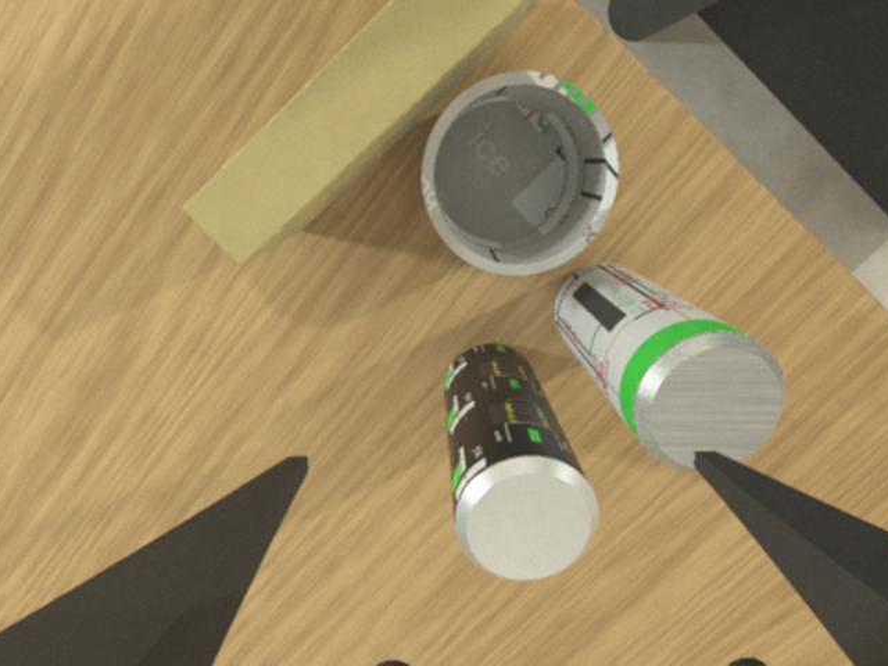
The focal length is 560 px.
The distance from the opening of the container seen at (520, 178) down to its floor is 66mm.
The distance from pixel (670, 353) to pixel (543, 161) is 137mm.
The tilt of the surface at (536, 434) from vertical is 0 degrees.
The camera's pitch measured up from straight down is 18 degrees.
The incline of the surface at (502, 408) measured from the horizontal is 90 degrees.
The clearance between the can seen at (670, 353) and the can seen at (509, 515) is 23mm.
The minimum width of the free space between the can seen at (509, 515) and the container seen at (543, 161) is 53mm.
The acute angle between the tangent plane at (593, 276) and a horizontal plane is 90 degrees.
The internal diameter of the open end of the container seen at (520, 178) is 69mm.
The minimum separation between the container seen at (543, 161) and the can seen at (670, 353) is 29mm.
